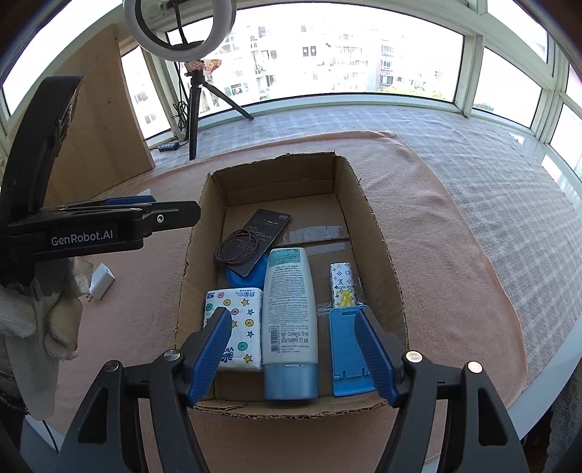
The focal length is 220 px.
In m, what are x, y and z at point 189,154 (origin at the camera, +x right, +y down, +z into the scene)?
(-0.217, -0.208, 0.408)

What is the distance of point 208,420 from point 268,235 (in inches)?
8.28

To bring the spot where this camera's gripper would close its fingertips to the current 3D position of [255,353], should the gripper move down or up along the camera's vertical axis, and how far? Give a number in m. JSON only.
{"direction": "down", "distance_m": 0.044}

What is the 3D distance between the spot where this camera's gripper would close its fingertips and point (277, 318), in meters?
0.054

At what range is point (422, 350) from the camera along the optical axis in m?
0.178

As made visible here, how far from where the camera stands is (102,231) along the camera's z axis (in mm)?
81

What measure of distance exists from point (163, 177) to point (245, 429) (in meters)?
0.452

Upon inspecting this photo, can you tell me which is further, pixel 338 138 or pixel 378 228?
pixel 338 138

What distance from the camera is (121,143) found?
35.9 cm

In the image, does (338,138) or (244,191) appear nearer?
(244,191)

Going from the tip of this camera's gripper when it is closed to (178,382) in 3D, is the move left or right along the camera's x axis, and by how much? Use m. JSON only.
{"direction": "left", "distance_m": 0.041}

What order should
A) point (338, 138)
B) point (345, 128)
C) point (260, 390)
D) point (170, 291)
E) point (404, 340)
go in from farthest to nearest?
point (345, 128)
point (338, 138)
point (170, 291)
point (260, 390)
point (404, 340)

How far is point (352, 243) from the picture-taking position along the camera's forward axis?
0.246 meters

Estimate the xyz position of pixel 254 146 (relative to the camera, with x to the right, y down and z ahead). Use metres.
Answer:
(-0.071, -0.202, 0.392)

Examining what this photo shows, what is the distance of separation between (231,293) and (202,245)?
6.3 cm

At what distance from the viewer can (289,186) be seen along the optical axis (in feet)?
0.934

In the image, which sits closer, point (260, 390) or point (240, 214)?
point (260, 390)

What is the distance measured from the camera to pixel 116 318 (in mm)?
228

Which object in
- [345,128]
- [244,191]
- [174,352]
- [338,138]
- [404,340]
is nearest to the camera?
[174,352]

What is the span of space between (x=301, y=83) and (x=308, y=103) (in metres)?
0.069

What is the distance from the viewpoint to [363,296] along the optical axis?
0.214 m

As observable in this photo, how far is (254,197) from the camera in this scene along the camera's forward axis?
0.293 m

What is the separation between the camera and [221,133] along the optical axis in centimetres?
46.7

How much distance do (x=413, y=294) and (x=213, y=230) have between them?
0.235 meters

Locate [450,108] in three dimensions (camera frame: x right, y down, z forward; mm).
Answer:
(525, -476, 488)

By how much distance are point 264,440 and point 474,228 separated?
1.223ft

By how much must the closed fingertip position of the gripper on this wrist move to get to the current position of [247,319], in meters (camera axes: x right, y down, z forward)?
(-0.038, 0.020, 0.051)
